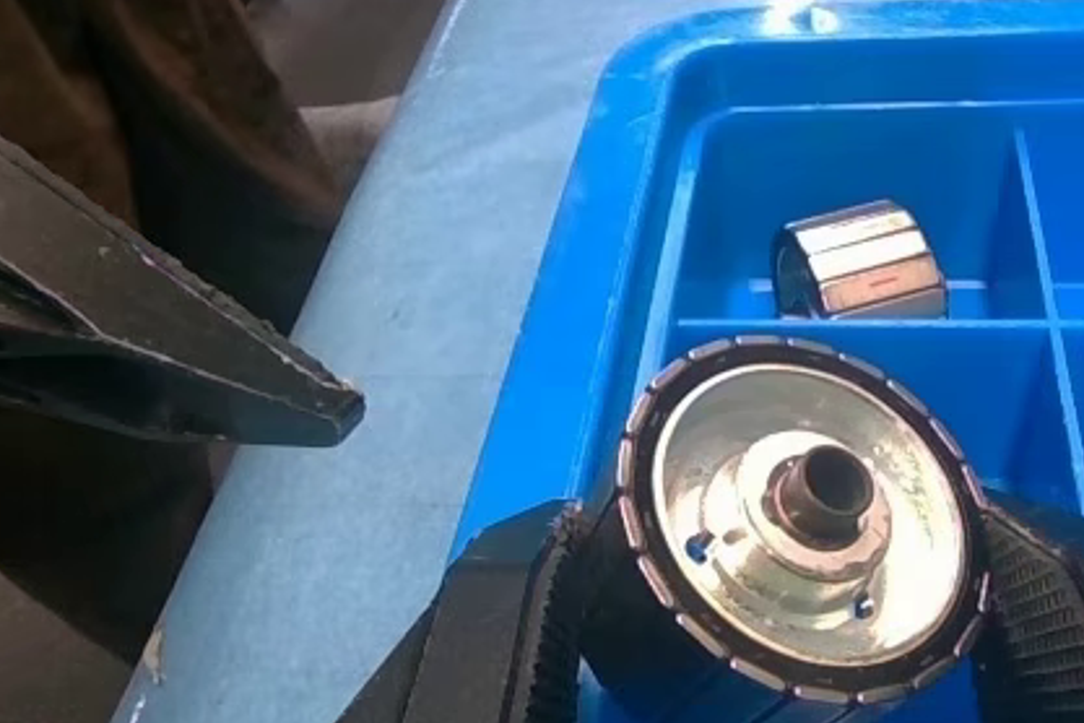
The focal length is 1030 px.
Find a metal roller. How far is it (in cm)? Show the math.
Location: (788, 563)
Endpoints: (607, 506), (981, 616)
Size in pixels = √((981 - 607)² + (616 - 506)²) = 390 px
Actual size ≈ 3.4 cm
Depth = focal length · actual size / size in pixels = 1030 · 3.4 / 390 = 9.0 cm
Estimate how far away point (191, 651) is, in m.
0.181
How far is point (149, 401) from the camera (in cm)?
9.7
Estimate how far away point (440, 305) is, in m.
0.237
